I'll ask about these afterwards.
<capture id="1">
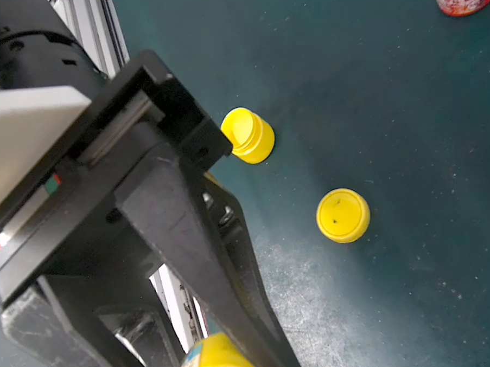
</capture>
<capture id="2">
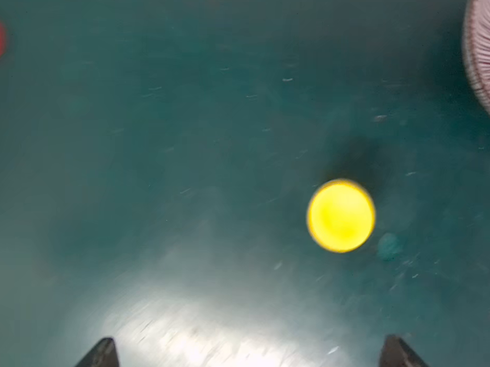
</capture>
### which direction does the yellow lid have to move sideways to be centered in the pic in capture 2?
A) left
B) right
A

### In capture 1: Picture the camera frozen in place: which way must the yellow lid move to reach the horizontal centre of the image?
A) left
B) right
A

